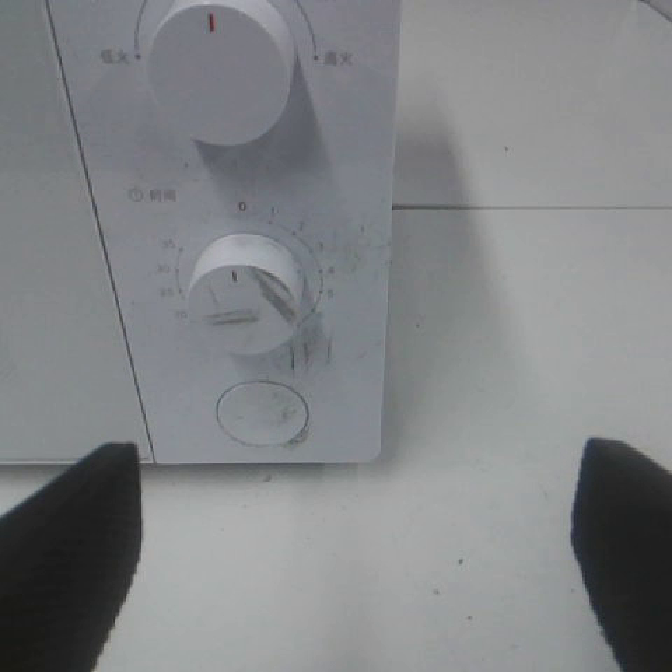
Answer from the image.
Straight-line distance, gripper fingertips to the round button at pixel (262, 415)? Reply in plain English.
It's 6.4 in.
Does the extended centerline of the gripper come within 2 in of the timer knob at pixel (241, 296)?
Yes
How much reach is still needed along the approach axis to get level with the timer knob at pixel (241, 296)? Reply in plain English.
4.3 in more.
